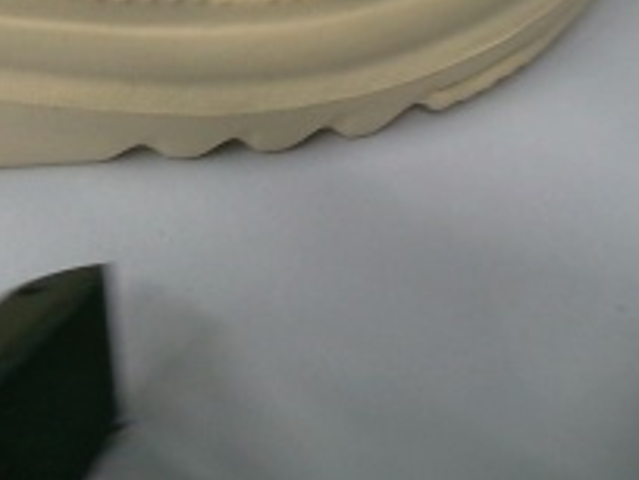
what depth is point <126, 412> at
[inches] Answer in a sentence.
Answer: Point <126, 412> sits 4.2 inches from the camera.
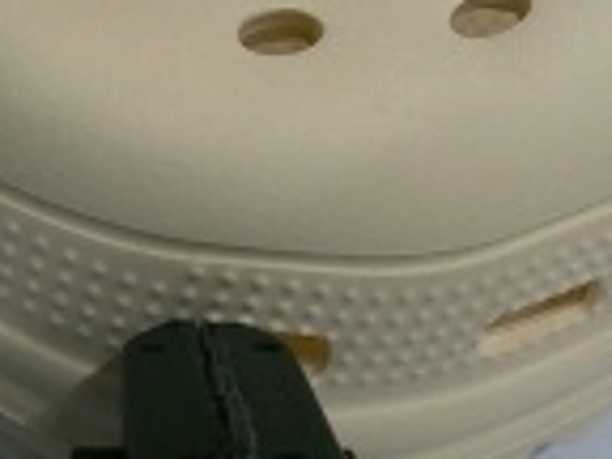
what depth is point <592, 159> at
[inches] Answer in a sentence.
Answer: Point <592, 159> sits 5.0 inches from the camera.
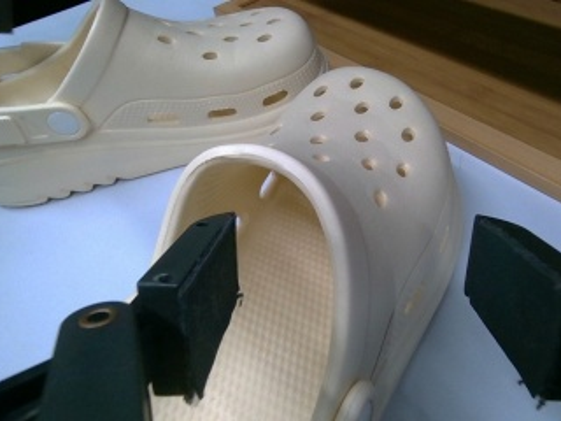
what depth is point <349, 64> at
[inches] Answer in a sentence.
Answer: Point <349, 64> sits 12.3 inches from the camera.
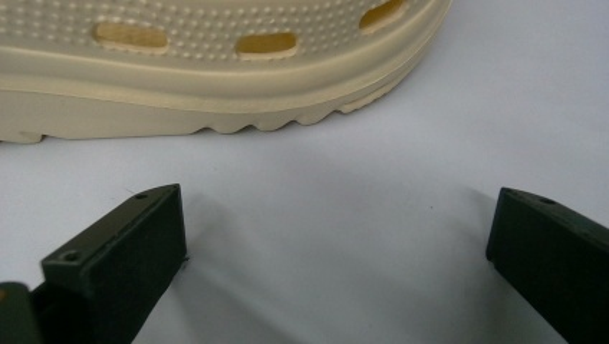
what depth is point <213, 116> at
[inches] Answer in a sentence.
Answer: Point <213, 116> sits 4.2 inches from the camera.
